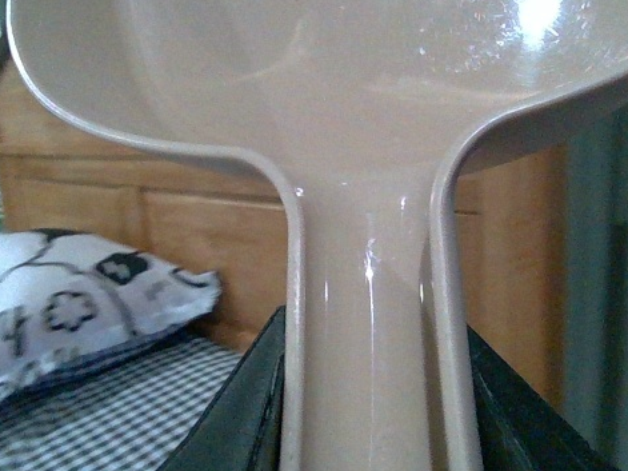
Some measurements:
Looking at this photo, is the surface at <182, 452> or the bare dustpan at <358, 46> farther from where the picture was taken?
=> the bare dustpan at <358, 46>
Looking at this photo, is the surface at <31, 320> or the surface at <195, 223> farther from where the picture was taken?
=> the surface at <195, 223>
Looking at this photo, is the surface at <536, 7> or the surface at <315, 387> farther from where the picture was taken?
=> the surface at <536, 7>
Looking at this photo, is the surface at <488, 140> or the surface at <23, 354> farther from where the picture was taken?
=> the surface at <23, 354>
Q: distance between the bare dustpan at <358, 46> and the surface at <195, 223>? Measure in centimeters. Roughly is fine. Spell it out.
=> seventy centimetres
